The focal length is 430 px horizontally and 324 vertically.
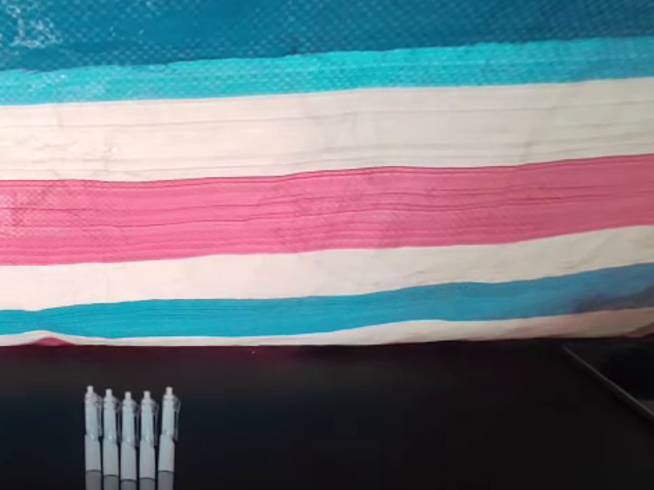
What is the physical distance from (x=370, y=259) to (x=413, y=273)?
4.5cm

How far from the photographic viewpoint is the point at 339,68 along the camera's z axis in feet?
0.780

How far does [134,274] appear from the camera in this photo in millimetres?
273

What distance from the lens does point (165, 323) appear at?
329 mm

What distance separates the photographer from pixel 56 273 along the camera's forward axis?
24.3 centimetres

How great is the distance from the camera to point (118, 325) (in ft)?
1.028

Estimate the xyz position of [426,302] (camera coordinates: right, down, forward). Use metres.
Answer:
(0.071, 0.063, 0.434)

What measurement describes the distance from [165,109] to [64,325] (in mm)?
228

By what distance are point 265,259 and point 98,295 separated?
0.119 meters

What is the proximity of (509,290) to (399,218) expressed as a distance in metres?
0.171

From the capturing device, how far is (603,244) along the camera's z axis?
0.444 m

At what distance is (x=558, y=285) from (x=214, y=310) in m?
0.278

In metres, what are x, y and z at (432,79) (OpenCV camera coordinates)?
(0.044, -0.106, 0.267)

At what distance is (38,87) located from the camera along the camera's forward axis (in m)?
0.178

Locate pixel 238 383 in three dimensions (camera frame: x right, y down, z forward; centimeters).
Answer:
(-10.6, 25.2, 61.2)

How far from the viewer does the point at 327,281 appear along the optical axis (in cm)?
34.9

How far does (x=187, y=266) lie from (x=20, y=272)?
0.367 ft

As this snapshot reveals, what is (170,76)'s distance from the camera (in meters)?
0.199
